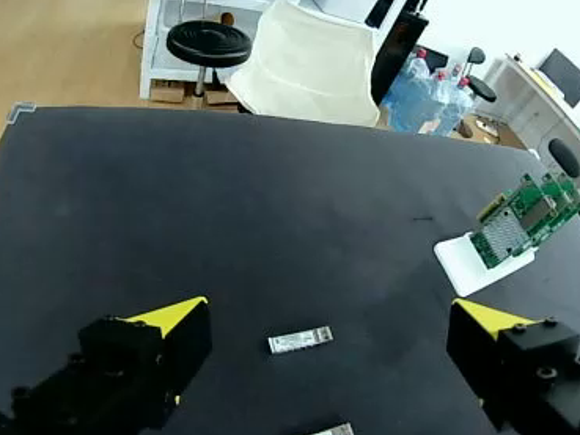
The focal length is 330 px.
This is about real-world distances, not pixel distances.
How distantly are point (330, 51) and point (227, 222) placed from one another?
114.7 centimetres

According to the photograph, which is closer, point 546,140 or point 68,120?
point 68,120

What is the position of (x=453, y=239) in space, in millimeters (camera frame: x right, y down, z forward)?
(221, 34, 412)

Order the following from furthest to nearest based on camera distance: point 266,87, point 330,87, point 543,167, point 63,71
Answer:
point 63,71 > point 330,87 > point 266,87 > point 543,167

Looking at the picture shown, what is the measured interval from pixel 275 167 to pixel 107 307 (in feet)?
0.806

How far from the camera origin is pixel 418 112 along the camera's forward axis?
1879 mm

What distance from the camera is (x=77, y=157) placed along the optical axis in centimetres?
29.6

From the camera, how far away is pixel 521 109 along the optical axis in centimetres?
274.7

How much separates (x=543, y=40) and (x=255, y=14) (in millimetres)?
2772

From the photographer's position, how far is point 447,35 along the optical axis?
2077 mm

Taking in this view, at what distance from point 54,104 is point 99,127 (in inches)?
53.60

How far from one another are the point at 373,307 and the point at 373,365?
62 millimetres

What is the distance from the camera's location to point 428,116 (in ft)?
6.200

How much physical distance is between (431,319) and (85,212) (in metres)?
0.369

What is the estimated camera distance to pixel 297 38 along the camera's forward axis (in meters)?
1.189

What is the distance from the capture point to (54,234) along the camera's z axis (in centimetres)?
24.4

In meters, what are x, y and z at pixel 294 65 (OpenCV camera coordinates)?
(0.009, -0.604, 1.220)

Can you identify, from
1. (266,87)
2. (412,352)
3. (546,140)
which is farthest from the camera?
(546,140)

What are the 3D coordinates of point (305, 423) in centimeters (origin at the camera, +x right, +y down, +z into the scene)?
(0.8, 16.7, 23.1)

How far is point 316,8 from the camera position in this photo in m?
1.312

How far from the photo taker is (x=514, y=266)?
0.424m

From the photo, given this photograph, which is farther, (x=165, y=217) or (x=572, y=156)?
(x=572, y=156)
